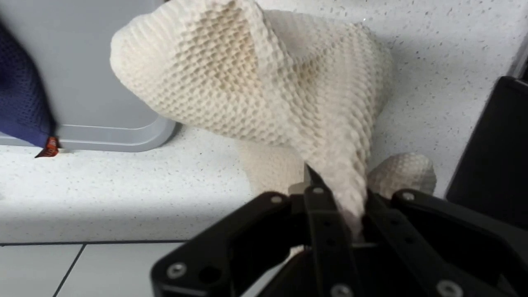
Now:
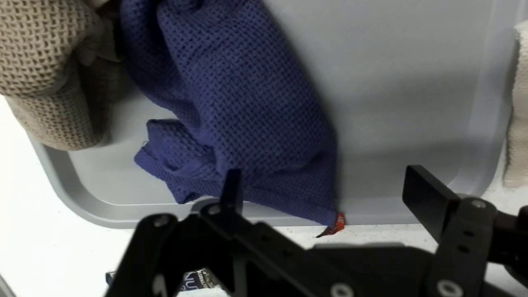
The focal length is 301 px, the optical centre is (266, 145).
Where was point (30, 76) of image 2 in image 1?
out of view
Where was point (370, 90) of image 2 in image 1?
[51, 19]
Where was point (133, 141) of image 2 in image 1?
out of view
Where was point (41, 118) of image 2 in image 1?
out of view
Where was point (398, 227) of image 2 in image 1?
[127, 155]
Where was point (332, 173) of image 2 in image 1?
[38, 98]
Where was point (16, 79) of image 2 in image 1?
out of view
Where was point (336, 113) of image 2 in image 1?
[26, 38]
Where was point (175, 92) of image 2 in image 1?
out of view
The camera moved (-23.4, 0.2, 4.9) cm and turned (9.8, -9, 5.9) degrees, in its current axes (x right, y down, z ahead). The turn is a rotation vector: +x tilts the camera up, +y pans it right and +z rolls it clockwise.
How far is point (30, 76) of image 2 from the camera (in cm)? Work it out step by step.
Match in image 1: out of view, so can't triangulate
Estimated depth ≈ 17.6 cm
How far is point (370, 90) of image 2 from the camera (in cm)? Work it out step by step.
Match in image 1: (51, 19)
Lens distortion: small
With the camera's turn undone = (51, 19) rotated by (-9.8, 9, -5.9) degrees = (116, 101)
Shift in x = 116 - 370 = -254 px
Pixels from centre = 116 - 266 = -150 px
Depth = (focal length · move right - pixels from centre · move ahead) / shift = (301 · (-23.4) - (-150) · 4.9) / (-254) = (-7043.4 - (-735)) / (-254) = -6308.4 / (-254) = 24.8 cm
